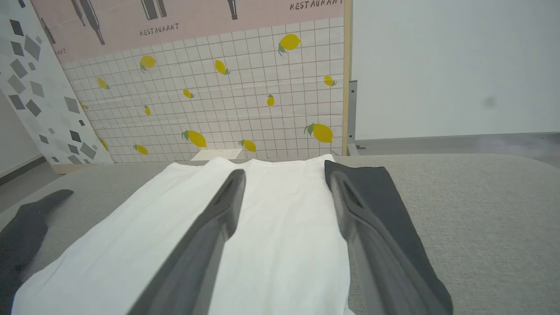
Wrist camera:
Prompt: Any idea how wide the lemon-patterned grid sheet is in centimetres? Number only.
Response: 46.4

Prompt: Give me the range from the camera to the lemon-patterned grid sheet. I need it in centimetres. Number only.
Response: 86.3

